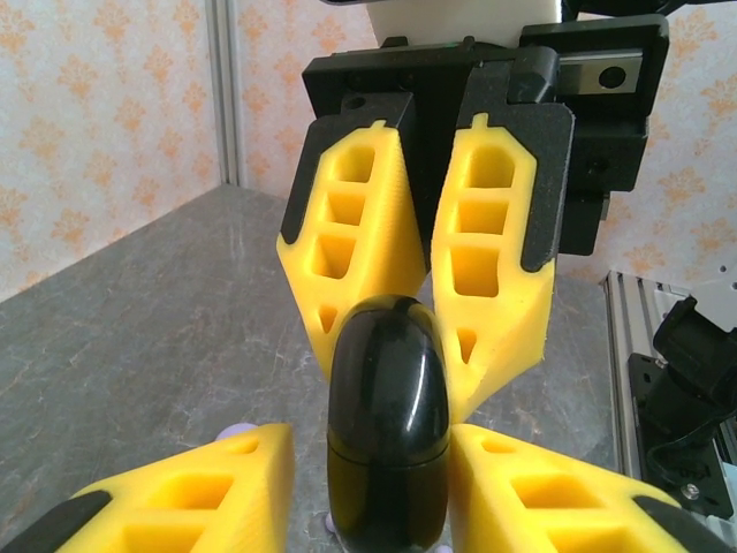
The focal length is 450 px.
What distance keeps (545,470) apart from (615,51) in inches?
4.00

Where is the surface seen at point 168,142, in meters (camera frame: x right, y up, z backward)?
(-0.329, 0.229, -0.763)

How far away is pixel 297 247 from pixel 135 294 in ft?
1.797

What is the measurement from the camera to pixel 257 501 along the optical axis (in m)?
0.065

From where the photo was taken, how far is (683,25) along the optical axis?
1.815 feet

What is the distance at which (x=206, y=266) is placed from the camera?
647 mm

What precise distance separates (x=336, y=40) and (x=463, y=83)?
2.189 feet

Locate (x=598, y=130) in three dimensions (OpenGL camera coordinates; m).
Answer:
(0.064, 0.040, -0.121)

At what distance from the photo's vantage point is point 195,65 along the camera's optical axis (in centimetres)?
76.7

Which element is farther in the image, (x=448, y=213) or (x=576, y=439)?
(x=576, y=439)

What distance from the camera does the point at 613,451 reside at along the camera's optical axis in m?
0.446

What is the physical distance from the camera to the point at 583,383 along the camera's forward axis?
520 millimetres

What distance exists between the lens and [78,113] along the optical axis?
23.70 inches

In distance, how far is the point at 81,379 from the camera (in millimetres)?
459

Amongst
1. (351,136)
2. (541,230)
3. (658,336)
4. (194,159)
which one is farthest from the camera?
(194,159)

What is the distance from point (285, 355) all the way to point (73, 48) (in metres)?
0.474

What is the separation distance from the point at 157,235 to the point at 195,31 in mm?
348

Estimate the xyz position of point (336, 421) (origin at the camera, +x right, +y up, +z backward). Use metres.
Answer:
(-0.004, -0.023, -0.071)

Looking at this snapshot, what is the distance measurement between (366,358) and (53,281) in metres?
0.654

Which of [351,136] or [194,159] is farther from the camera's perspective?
[194,159]

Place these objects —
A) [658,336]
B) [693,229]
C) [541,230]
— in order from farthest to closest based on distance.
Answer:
[693,229] → [658,336] → [541,230]

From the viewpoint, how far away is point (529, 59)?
108 mm

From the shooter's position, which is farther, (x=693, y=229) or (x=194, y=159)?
(x=194, y=159)
